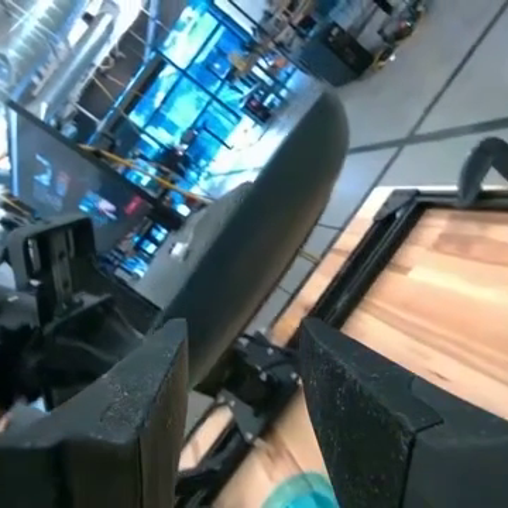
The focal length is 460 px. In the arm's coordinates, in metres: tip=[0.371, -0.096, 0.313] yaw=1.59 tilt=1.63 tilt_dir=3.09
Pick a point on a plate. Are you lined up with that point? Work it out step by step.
Plate: at (282, 212)
Where the gripper would land, going straight down: right of the picture
Error right in the picture ≈ 0.026 m (measured parallel to the ground, though from here the point appears left of the landing spot)
Error up in the picture ≈ 0.047 m
Picture right, in the arm's axes = (cos(yaw), sin(yaw)) = (cos(1.59), sin(1.59)) = (-0.019, 1.000)
Picture up, in the arm's axes = (-sin(yaw), cos(yaw)) = (-1.000, -0.019)
Move = error right · picture right + error up · picture up = 0.026 · (-0.019, 1.000) + 0.047 · (-1.000, -0.019) = (-0.047, 0.025) m
Goal = tip + move = (0.371, -0.096) + (-0.047, 0.025) = (0.324, -0.071) m
Length of the move = √((-0.047)² + 0.025²) = 0.053 m
Lined up (within 0.02 m)? 0.053 ≥ 0.02, so no
